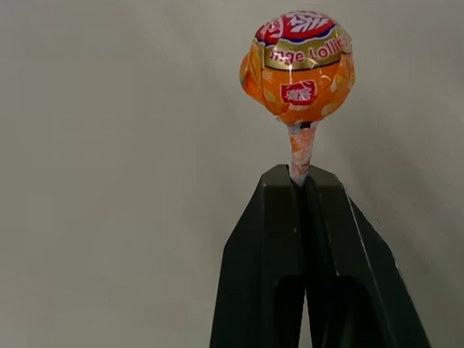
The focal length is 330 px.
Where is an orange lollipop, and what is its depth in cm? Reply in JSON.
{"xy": [296, 66], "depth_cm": 7.5}
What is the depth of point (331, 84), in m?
0.08
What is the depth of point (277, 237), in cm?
6.4
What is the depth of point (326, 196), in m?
0.07
